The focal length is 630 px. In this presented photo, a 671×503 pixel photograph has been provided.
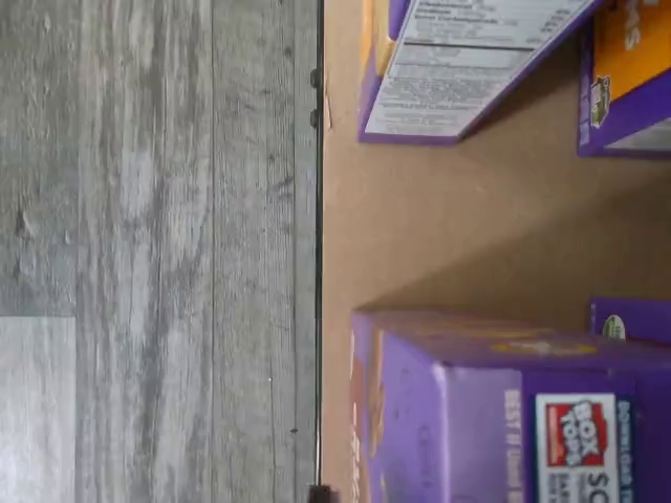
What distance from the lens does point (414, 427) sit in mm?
123

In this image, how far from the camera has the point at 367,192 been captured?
0.301m

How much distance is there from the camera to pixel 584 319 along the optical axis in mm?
300

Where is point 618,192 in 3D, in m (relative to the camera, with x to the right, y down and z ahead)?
(0.130, -0.033, 0.301)

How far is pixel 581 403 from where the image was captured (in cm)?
10.0

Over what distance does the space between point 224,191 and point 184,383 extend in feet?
0.368

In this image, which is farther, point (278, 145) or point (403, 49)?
point (278, 145)

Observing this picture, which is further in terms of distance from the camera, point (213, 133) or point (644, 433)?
point (213, 133)

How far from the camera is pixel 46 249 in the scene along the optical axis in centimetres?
35.9

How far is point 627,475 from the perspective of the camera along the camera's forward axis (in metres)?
0.099

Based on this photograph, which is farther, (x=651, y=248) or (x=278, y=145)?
(x=278, y=145)

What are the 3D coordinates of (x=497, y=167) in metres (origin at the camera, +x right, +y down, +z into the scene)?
(0.073, -0.046, 0.301)

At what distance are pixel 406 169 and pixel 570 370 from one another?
0.209m

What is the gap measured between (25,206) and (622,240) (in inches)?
12.48

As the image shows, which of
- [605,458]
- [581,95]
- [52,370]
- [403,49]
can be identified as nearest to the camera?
[605,458]

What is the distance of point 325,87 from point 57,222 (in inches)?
6.85

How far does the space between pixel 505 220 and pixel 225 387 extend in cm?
18.2

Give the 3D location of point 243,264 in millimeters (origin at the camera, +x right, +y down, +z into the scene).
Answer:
(-58, 1, 365)

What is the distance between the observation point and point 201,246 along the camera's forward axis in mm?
364

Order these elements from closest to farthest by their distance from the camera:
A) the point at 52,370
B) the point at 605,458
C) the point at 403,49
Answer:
the point at 605,458
the point at 403,49
the point at 52,370

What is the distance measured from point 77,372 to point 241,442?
0.101 m

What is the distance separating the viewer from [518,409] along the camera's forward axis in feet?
0.326

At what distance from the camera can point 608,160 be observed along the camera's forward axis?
0.988 feet
